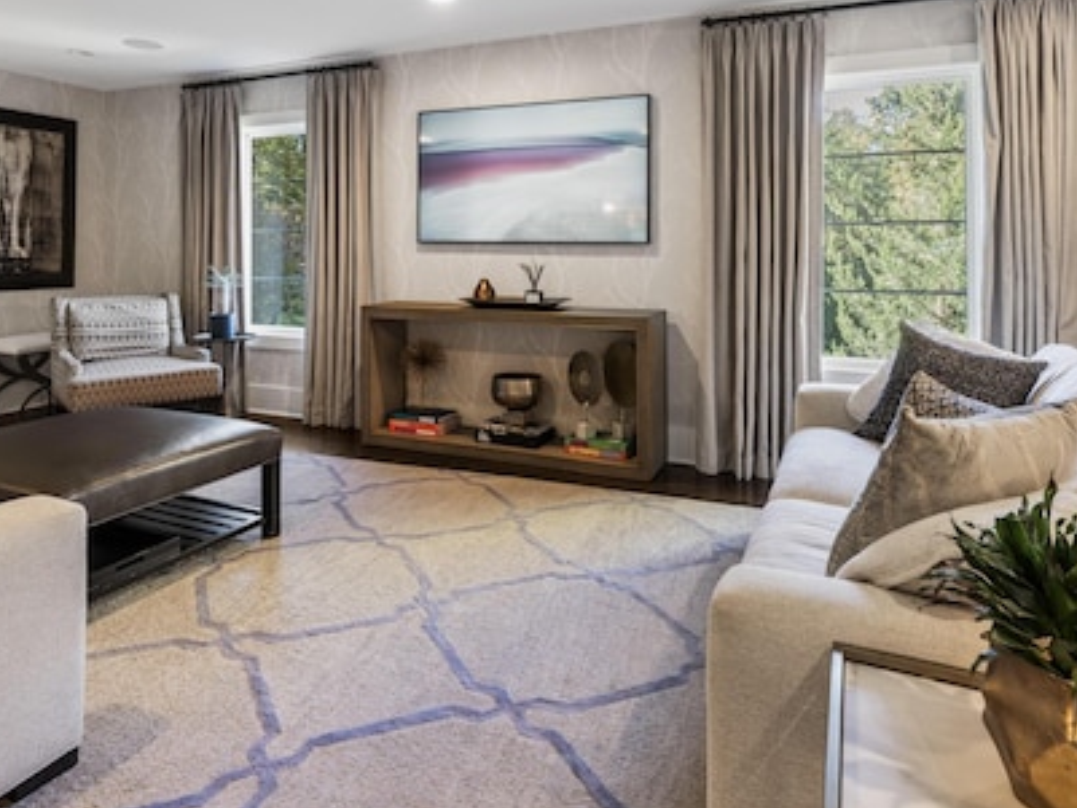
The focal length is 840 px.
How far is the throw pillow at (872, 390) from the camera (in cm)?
306.6
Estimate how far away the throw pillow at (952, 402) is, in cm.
240.1
